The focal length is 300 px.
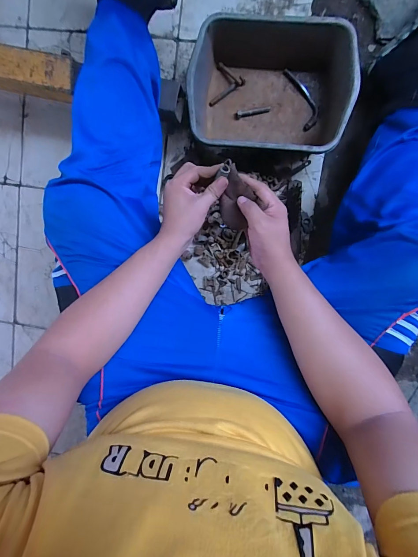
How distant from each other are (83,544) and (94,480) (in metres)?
0.05

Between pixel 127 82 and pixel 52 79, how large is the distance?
0.721 feet

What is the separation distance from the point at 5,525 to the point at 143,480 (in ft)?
0.31

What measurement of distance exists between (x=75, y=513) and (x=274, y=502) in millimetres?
158

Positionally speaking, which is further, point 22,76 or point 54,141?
point 54,141

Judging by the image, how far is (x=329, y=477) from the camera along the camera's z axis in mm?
461

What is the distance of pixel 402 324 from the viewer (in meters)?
0.45

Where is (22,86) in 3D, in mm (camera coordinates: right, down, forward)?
(-410, -421, 653)

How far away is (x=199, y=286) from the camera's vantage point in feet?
2.66

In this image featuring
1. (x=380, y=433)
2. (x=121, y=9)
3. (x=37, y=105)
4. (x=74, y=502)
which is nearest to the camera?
(x=74, y=502)

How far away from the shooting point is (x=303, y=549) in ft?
0.71

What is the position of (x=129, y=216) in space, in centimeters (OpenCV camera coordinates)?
(-13.8, -10.7, 51.4)

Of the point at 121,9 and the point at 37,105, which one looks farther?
the point at 37,105

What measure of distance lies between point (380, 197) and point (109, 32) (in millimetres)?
566

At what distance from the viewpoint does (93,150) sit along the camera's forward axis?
0.51 meters

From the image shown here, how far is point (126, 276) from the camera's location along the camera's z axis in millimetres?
442

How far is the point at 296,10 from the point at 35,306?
3.337 ft

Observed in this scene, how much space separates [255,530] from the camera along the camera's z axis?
22.3 cm

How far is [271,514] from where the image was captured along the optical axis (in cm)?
24.1

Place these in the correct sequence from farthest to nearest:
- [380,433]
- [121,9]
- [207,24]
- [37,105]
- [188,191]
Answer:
[37,105]
[207,24]
[121,9]
[188,191]
[380,433]

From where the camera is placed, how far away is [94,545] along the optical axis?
0.19 metres

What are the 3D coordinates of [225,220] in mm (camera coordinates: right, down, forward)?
(28, -98, 501)

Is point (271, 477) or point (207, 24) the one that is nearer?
point (271, 477)
